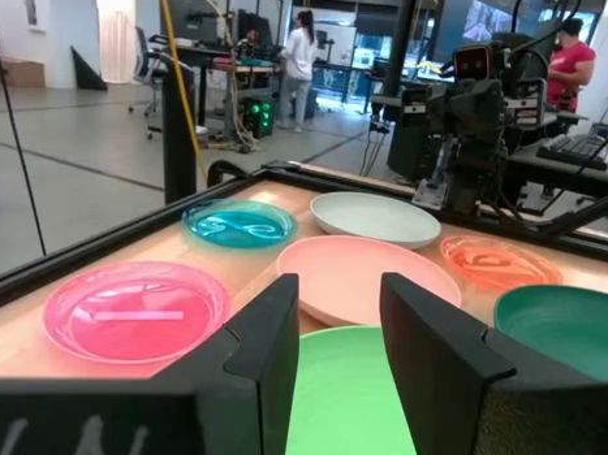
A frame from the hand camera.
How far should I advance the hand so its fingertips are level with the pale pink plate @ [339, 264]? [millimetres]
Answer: Approx. 389 mm.
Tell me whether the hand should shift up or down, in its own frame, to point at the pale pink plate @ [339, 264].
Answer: Down.
